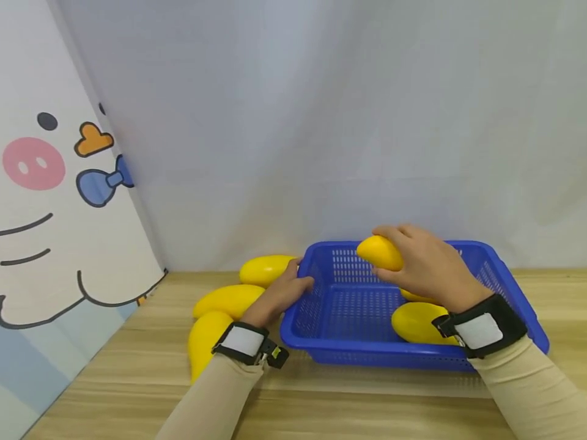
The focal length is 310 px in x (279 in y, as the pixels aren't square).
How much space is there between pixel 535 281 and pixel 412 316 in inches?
12.32

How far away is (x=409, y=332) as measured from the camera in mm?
453

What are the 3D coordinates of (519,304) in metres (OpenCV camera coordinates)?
(0.322, 0.134, 0.412)

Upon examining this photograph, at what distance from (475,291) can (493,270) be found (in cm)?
20.5

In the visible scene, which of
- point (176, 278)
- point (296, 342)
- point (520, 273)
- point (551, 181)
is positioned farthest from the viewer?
point (176, 278)

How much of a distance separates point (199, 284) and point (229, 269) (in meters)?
0.076

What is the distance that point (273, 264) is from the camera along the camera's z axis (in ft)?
2.298

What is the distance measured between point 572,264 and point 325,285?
0.511 m

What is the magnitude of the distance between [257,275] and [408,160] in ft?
1.339

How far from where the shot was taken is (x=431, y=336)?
434 mm

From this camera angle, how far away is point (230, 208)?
71.4 cm

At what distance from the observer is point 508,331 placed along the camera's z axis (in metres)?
0.305

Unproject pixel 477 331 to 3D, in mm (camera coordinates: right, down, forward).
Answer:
(197, 132, 314)

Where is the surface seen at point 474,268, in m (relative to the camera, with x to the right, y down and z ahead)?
(0.338, 0.101, 0.549)

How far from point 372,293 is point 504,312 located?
12.32 inches

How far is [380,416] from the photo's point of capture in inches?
16.32

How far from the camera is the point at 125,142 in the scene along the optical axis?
664 millimetres

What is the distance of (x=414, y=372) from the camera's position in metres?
0.455

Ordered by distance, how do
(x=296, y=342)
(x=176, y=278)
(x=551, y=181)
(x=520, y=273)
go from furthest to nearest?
(x=176, y=278) → (x=520, y=273) → (x=551, y=181) → (x=296, y=342)

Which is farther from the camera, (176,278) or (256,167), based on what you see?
(176,278)

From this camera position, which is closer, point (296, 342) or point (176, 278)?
point (296, 342)

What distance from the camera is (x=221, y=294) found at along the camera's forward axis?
61.5 cm

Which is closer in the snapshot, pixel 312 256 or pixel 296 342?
pixel 296 342
